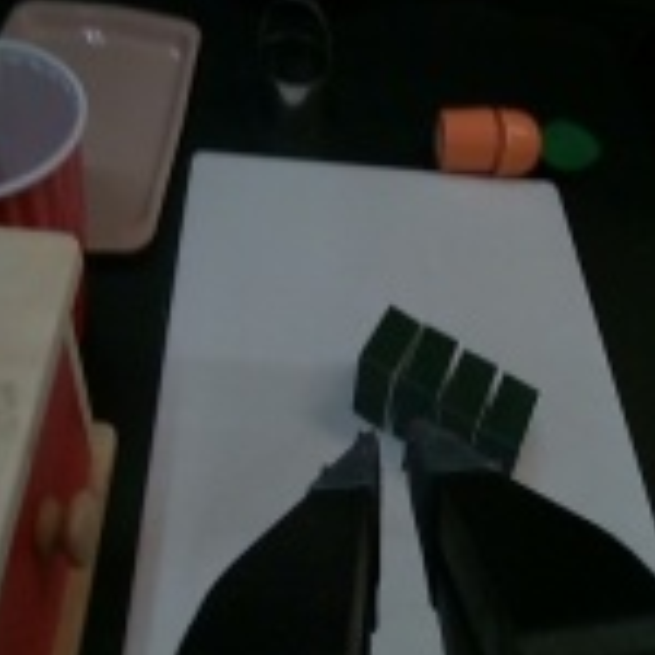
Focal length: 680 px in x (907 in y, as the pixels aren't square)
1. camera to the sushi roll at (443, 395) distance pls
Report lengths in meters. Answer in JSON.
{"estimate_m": 0.339}
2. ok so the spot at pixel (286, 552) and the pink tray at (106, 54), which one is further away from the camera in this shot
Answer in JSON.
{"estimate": "pink tray at (106, 54)"}
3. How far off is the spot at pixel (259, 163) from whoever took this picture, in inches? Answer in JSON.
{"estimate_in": 18.9}
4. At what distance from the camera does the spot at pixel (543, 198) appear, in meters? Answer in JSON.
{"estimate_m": 0.488}
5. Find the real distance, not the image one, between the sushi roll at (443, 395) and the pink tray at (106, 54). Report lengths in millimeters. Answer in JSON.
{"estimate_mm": 355}
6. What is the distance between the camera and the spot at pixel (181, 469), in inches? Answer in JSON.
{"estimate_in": 13.5}
